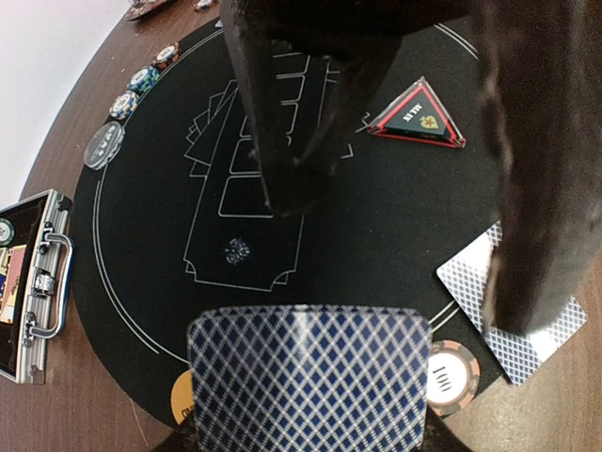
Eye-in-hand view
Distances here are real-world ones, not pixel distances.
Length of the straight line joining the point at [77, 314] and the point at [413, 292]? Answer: Approx. 11.2 in
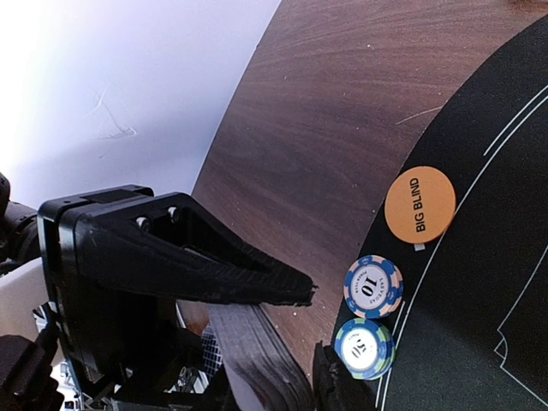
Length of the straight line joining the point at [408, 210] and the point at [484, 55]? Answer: Approx. 4.9 in
